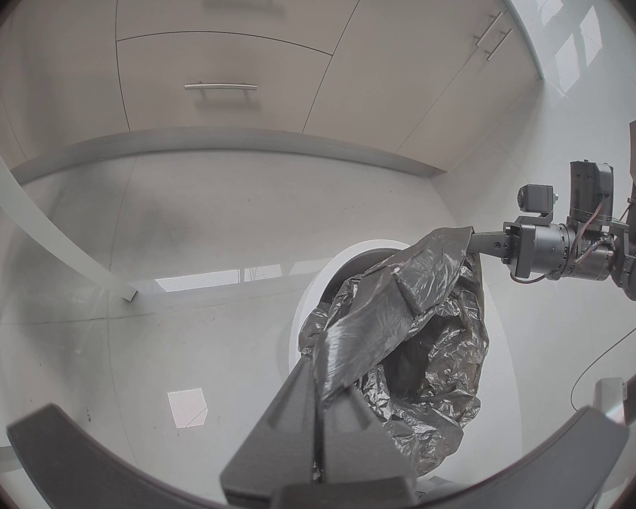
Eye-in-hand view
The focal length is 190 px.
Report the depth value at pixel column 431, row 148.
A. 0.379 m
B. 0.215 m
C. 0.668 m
C.
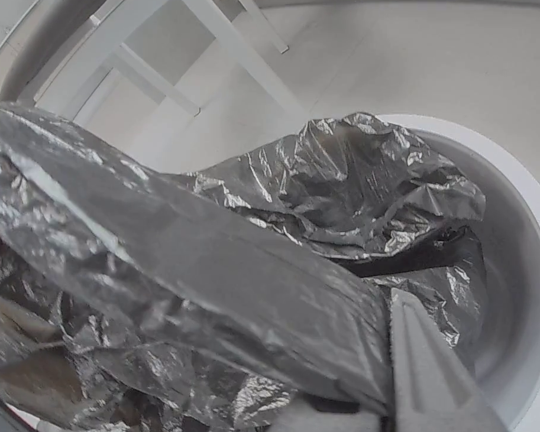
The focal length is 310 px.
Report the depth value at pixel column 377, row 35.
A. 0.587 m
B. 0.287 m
A.
